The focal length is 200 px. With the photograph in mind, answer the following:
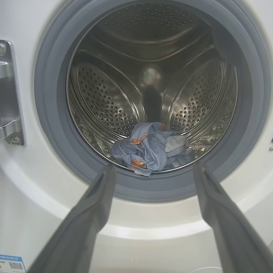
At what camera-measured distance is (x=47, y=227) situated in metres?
0.35

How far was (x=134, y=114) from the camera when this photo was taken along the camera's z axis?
0.56 meters

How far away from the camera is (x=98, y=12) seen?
0.691ft

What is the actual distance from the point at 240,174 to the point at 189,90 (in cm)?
30.9

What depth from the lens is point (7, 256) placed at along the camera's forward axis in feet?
1.33

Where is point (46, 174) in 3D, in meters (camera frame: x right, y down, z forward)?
(-0.140, 0.060, 0.319)

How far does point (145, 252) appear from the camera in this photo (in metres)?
0.38

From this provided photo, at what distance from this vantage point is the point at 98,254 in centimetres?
38.6

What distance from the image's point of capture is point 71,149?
29.7 centimetres

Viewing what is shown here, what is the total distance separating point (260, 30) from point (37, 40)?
0.860ft

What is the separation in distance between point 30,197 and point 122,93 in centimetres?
33.6

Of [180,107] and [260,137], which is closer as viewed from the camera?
[260,137]

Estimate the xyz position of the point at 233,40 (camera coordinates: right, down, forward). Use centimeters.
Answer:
(11.7, -11.7, 21.8)

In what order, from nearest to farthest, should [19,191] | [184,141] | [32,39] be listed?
1. [32,39]
2. [19,191]
3. [184,141]

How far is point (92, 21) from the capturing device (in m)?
0.22

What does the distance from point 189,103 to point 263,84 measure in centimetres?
32.7

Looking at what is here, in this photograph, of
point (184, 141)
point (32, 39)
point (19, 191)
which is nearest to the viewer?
point (32, 39)

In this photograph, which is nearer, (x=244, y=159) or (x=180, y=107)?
(x=244, y=159)

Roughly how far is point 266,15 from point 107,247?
0.44m

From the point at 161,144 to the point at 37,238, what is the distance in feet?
0.96

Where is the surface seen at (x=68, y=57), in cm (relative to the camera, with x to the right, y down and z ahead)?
(-8.2, -9.7, 24.3)

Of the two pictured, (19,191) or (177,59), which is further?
(177,59)

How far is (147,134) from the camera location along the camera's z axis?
41.1 cm
